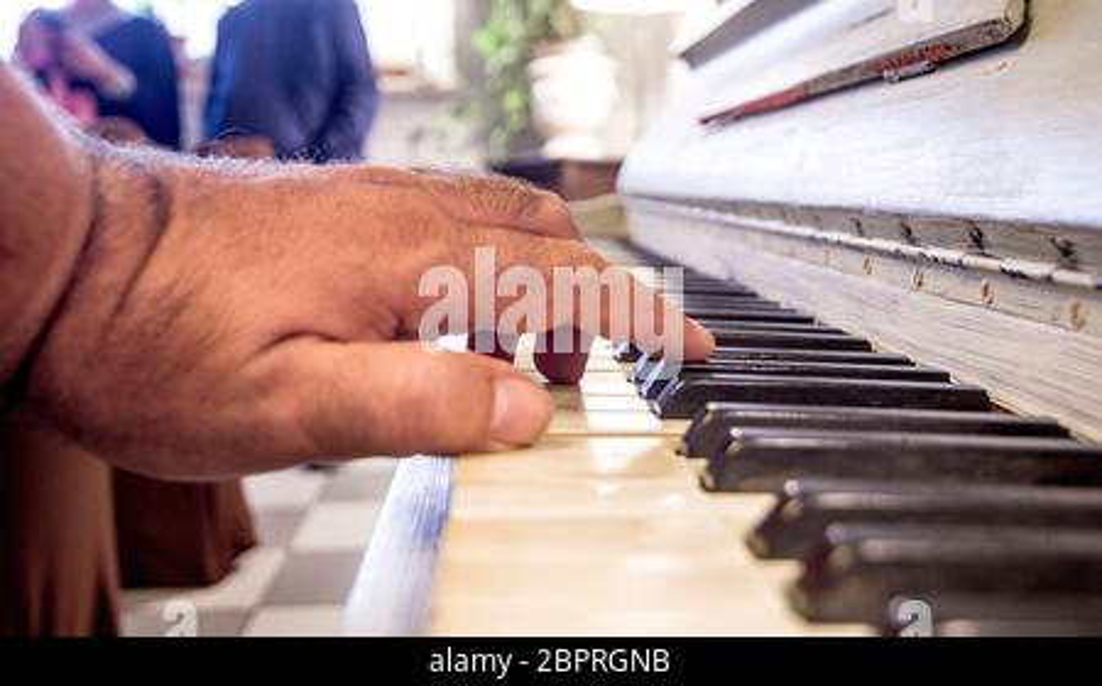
**Question:** i need the depth for the black piano key seen at x=853, y=417
[inches] Return JSON.
**Answer:** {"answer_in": 15.3}

**Question:** how long the black piano key seen at x=853, y=417 is? [inches] Return JSON.
**Answer:** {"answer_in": 3.5}

